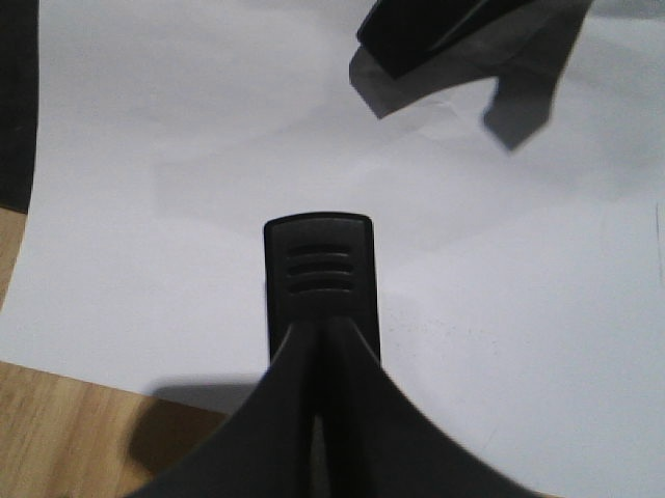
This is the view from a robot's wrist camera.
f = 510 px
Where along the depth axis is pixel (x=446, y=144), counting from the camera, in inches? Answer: Somewhere near 10.1 in.
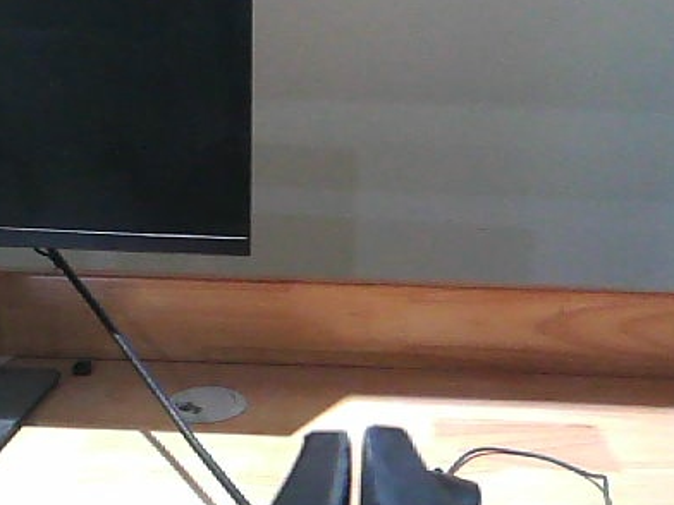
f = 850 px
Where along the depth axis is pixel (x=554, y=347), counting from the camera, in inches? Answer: Somewhere near 29.8 in.
